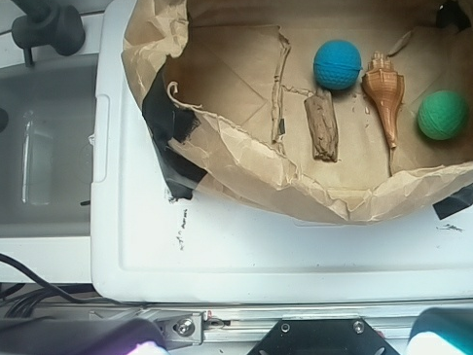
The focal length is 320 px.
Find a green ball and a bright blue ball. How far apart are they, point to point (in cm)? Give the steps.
Green ball: at (443, 115), depth: about 25.4 cm
Bright blue ball: at (337, 63), depth: about 26.1 cm
Difference across the image: about 9.6 cm
Depth difference = 26.1 - 25.4 = 0.7 cm
Total distance = sqrt(difference across the image^2 + depth difference^2) = sqrt(9.6^2 + 0.7^2) = 9.6 cm
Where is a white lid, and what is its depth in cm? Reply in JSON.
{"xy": [313, 251], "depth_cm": 28.6}
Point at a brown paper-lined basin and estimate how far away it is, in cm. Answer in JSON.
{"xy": [265, 177], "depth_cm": 16.9}
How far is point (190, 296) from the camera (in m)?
0.28
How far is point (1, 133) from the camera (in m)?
0.31
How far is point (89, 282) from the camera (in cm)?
29.3
